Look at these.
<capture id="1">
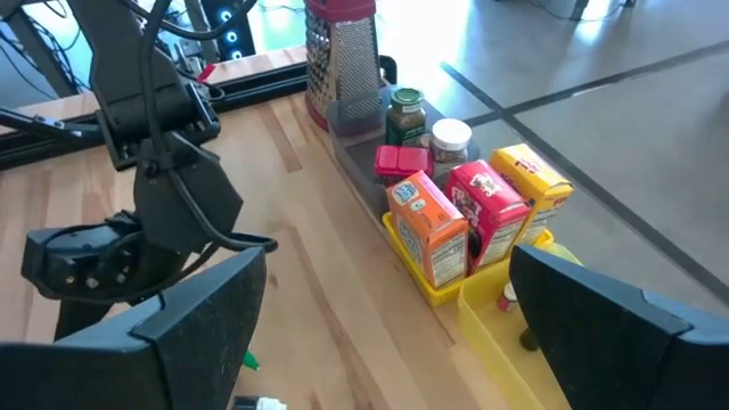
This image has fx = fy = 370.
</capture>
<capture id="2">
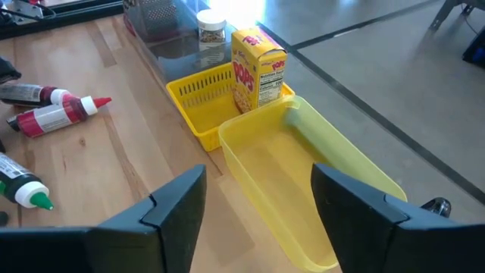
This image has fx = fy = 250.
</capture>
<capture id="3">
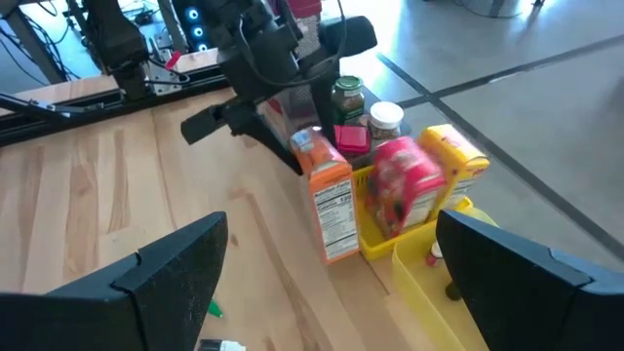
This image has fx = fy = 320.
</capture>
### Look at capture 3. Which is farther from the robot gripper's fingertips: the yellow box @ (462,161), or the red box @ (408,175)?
the yellow box

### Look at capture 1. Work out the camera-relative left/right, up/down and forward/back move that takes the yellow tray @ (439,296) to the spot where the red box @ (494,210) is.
43 mm right, 84 mm up, 31 mm back

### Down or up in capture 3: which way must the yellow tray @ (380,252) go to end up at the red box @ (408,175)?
up

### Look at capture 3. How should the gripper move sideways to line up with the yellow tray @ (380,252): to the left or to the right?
right

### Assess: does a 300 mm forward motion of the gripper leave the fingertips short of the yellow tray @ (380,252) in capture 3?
nope

